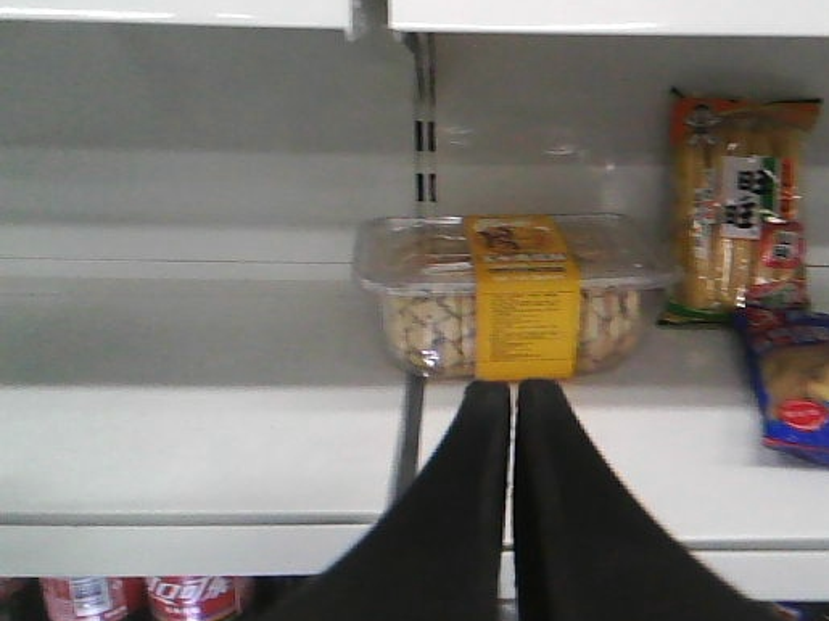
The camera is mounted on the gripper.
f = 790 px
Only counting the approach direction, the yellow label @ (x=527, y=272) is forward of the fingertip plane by 396 mm.
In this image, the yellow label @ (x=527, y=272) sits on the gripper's right.
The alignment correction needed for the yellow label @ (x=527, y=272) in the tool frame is 13 mm to the right and 144 mm down.
